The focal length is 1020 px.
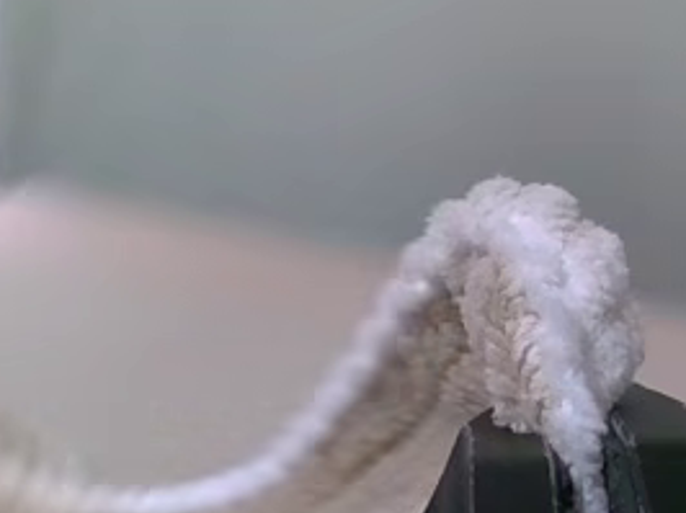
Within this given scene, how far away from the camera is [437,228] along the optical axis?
0.11m

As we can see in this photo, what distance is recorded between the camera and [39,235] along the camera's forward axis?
0.88 m

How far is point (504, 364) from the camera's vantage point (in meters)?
0.09

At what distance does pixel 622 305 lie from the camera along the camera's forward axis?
9.5 centimetres

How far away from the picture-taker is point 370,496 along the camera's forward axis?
0.12 m

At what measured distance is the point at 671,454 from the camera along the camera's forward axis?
0.07 metres
